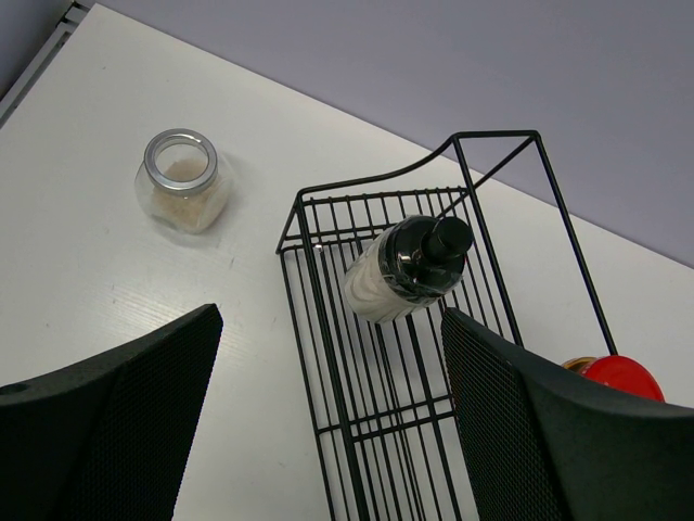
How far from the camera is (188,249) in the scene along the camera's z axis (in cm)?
49.2

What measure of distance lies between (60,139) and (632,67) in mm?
633

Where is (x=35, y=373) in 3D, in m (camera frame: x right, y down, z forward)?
(-0.310, 0.111, 0.419)

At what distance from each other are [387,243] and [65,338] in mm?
361

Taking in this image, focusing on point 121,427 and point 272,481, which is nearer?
point 121,427

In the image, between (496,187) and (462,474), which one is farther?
(496,187)

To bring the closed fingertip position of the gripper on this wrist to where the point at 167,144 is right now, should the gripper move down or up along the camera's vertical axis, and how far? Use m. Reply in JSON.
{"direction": "up", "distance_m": 0.135}

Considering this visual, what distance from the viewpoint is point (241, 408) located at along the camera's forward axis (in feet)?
1.50

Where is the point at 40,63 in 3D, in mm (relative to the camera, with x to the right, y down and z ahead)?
(-378, -248, 521)

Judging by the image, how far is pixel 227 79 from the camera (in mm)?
570

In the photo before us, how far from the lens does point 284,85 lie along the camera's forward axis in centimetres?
58.9

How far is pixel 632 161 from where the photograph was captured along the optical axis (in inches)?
21.05

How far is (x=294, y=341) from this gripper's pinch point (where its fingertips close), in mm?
354

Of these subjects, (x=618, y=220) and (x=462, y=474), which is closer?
(x=462, y=474)

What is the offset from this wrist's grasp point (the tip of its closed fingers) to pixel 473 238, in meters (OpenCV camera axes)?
(0.084, -0.033, 0.110)

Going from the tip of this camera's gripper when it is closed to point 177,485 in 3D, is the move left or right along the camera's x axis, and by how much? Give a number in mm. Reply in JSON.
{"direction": "left", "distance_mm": 41}

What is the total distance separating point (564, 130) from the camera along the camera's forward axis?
0.52 m

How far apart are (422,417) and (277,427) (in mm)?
170

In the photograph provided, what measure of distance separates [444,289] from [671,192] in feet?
1.56

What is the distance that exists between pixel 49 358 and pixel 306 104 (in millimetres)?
433

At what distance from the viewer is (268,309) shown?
0.49 metres

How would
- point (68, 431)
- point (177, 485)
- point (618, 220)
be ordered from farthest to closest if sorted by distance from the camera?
point (618, 220) > point (177, 485) > point (68, 431)

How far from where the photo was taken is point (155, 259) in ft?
1.57

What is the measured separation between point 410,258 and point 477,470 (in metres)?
0.18

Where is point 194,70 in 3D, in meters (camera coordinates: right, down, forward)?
(-0.201, -0.258, 0.562)

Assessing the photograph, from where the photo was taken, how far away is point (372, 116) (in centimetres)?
59.6

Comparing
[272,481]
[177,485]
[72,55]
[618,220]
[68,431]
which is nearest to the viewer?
[68,431]
